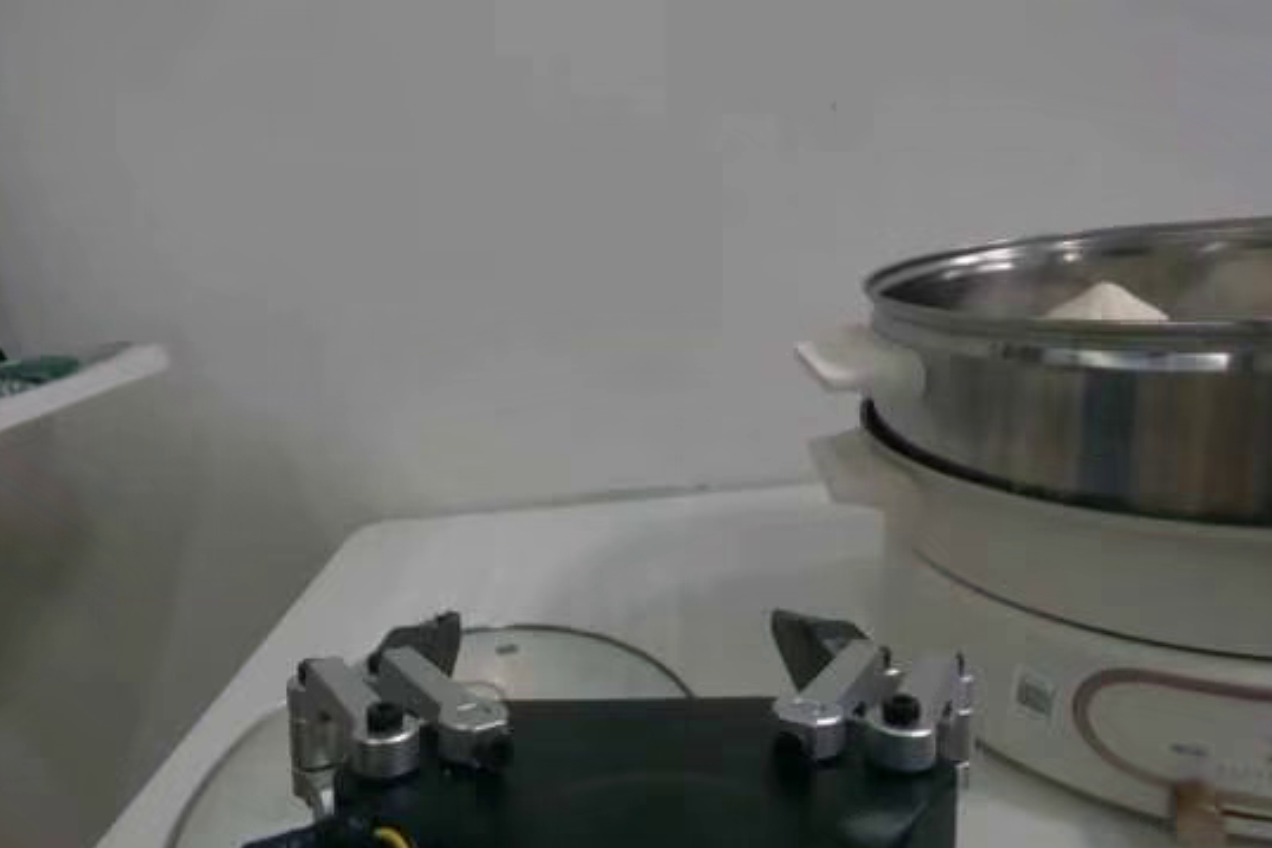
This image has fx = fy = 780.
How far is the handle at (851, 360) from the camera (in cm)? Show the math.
Physical span ≈ 5.7 cm
Edge pixels: (801, 360), (920, 360)
Span in the image = 920 − 801 = 119 px
Depth = focal length × physical span ÷ span in the image = 780 × 5.7 ÷ 119 = 37.4 cm
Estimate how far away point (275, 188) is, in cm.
69.1
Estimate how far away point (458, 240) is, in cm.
69.2
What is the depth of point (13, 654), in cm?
88.6
